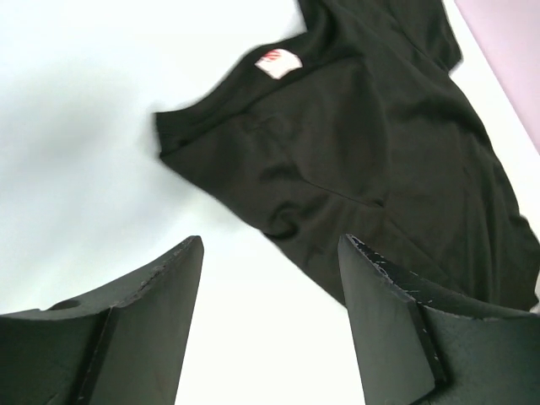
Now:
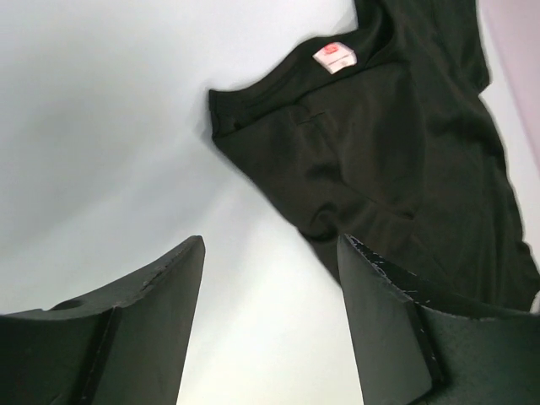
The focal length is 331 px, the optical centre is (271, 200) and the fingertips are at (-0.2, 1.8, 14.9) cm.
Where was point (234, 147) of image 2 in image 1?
[182, 162]
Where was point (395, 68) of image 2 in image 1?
[348, 63]
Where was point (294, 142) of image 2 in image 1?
[244, 149]
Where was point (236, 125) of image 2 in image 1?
[181, 142]
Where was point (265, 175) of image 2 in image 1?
[218, 184]
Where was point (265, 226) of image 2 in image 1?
[224, 230]
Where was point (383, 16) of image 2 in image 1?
[327, 15]
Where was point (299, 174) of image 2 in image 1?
[252, 178]
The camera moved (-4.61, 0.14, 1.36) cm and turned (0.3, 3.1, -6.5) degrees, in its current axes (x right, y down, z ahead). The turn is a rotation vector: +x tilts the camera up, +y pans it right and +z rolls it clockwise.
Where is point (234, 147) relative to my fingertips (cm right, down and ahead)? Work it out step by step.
Same point in image 1: (182, 162)
Lens distortion: small
Corrected for the turn = (182, 162) rotated by (-0.3, -3.1, 6.5) degrees = (167, 152)
Shift in x = 167 − 234 = -67 px
Pixels from centre = 167 − 271 = -104 px
Depth = (focal length × move right − pixels from centre × move ahead) ÷ shift = (331 × (-4.61) − (-104) × 1.36) ÷ (-67) = (-1525.91 − (-141.44)) ÷ (-67) = -1384.47 ÷ (-67) = 20.7 cm
Right of the camera = (x − centre x) × depth ÷ focal length = (234 − 271) × 20.7 ÷ 331 = -2.3 cm
Down from the camera = (y − centre y) × depth ÷ focal length = (147 − 200) × 20.7 ÷ 331 = -3.3 cm
From the fingertips = (right, down, depth) − fingertips = (-2.3, -3.3, 20.7) − (-0.2, 1.8, 14.9) = (-2.1, -5.1, 5.8) cm
Between the fingers? no
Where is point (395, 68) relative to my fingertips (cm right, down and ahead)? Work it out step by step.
Same point in image 1: (348, 63)
Lens distortion: small
Corrected for the turn = (348, 63) rotated by (-0.3, -3.1, 6.5) degrees = (344, 75)
Shift in x = 344 − 395 = -51 px
Pixels from centre = 344 − 271 = 73 px
Depth = (focal length × move right − pixels from centre × move ahead) ÷ shift = (331 × (-4.61) − 73 × 1.36) ÷ (-51) = (-1525.91 − 99.28) ÷ (-51) = -1625.19 ÷ (-51) = 31.9 cm
Right of the camera = (x − centre x) × depth ÷ focal length = (395 − 271) × 31.9 ÷ 331 = 12.0 cm
Down from the camera = (y − centre y) × depth ÷ focal length = (68 − 200) × 31.9 ÷ 331 = -12.7 cm
From the fingertips = (right, down, depth) − fingertips = (12.0, -12.7, 31.9) − (-0.2, 1.8, 14.9) = (12.2, -14.5, 17.0) cm
Between the fingers? no
